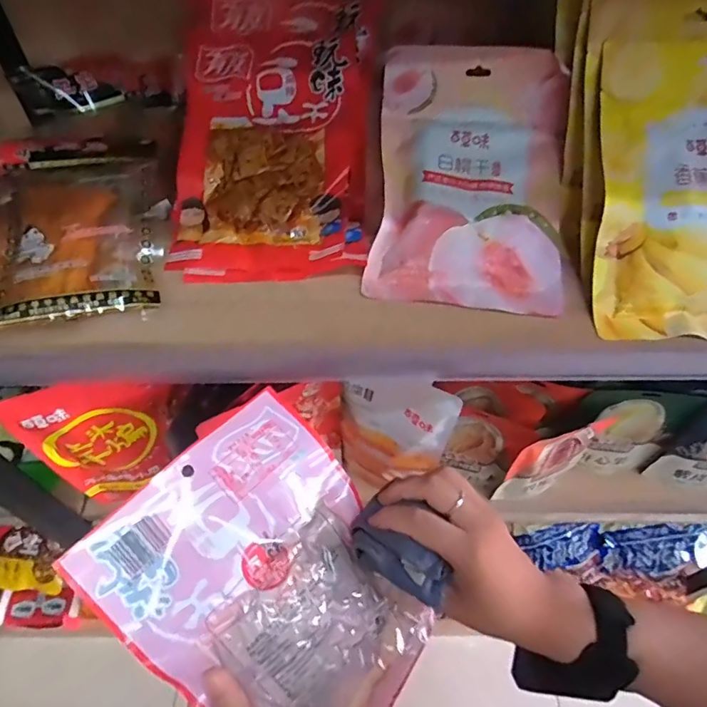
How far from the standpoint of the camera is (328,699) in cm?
32.8

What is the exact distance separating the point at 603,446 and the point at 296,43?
58.2cm

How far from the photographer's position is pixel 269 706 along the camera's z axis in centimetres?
30.6

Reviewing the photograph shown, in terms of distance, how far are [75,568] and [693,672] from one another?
0.391 metres

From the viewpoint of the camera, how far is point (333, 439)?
0.635m

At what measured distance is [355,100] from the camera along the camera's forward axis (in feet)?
1.586

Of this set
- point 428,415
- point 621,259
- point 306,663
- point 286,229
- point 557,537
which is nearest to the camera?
point 306,663

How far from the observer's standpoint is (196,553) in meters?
0.308

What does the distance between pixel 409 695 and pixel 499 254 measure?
1.057 m

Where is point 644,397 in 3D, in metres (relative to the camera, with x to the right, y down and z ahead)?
(0.329, 0.050, 0.570)

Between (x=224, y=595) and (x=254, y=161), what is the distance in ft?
1.202

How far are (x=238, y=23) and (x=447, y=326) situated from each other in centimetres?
35.9

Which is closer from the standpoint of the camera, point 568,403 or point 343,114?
point 343,114

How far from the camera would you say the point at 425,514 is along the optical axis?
33.7cm

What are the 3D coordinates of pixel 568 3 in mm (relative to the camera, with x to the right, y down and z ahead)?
(173, -283, 407)

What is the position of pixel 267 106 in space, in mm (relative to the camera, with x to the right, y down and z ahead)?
(-84, -242, 493)

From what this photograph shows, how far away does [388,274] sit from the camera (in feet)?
1.450

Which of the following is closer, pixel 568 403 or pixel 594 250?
pixel 594 250

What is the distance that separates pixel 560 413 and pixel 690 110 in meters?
0.341

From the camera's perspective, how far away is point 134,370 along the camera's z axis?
1.352 ft

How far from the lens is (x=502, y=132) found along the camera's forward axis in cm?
45.9

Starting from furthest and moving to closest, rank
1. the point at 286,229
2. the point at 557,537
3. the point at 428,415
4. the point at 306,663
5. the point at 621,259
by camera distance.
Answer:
the point at 557,537 > the point at 428,415 > the point at 286,229 > the point at 621,259 > the point at 306,663
